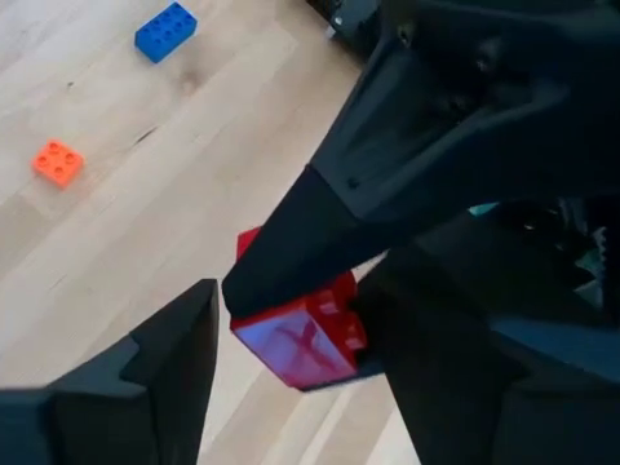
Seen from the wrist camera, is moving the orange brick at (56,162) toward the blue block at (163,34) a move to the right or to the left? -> Right.
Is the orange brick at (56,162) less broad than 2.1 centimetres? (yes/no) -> No.
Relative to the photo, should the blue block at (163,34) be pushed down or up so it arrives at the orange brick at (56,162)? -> Down.
